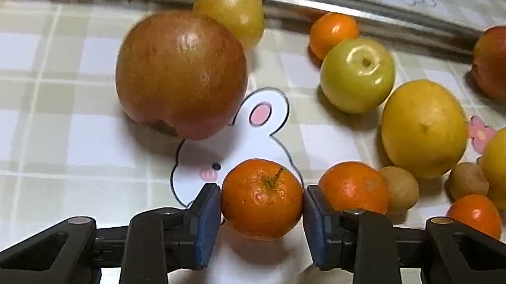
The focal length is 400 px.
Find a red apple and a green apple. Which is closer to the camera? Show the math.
Red apple: pixel (504, 63), depth ≈ 28.8 cm
Green apple: pixel (358, 73), depth ≈ 23.3 cm
Depths: 23.3 < 28.8
Closer to the camera: green apple
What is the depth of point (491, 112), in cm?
31.3
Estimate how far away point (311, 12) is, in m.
0.292
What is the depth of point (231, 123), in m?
0.227
